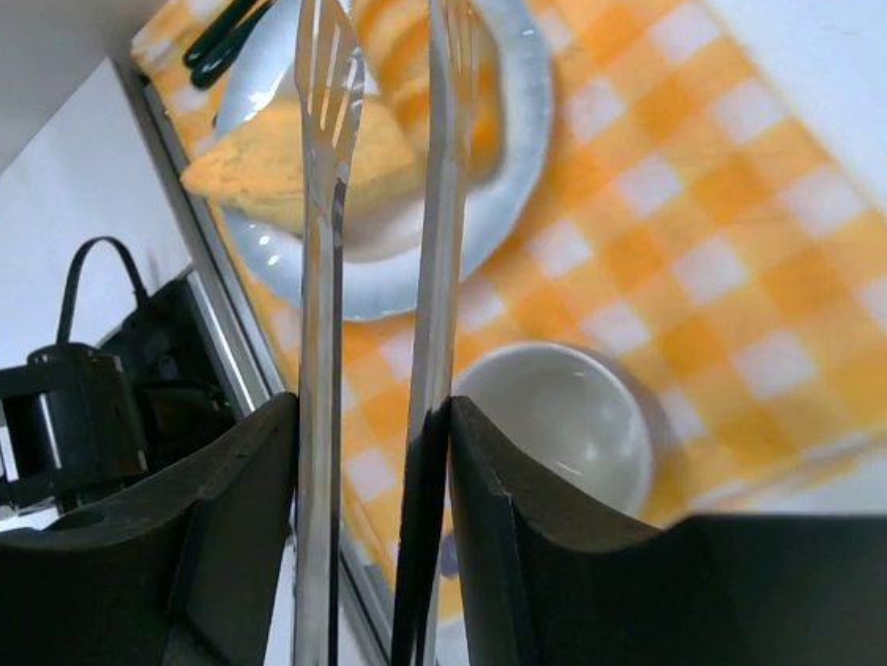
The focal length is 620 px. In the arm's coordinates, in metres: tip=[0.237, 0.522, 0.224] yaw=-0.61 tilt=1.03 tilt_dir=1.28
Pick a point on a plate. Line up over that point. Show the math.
Plate: at (384, 239)
Spot straight below the gripper: (371, 407)
Error right in the picture ≈ -0.091 m (as if seen from straight overhead; perspective puts the point's pixel right of the landing spot)
Error up in the picture ≈ 0.084 m
Picture right, in the arm's axes = (cos(yaw), sin(yaw)) = (cos(-0.61), sin(-0.61)) = (0.820, -0.573)
Picture up, in the arm's axes = (-sin(yaw), cos(yaw)) = (0.573, 0.820)
Move = error right × picture right + error up × picture up = -0.091 × (0.820, -0.573) + 0.084 × (0.573, 0.820) = (-0.026, 0.121) m
Goal = tip + move = (0.237, 0.522) + (-0.026, 0.121) = (0.211, 0.643) m
Distance to move = √((-0.026)² + 0.121²) = 0.124 m
Already lined up (within 0.02 m)? 0.124 ≥ 0.02, so no
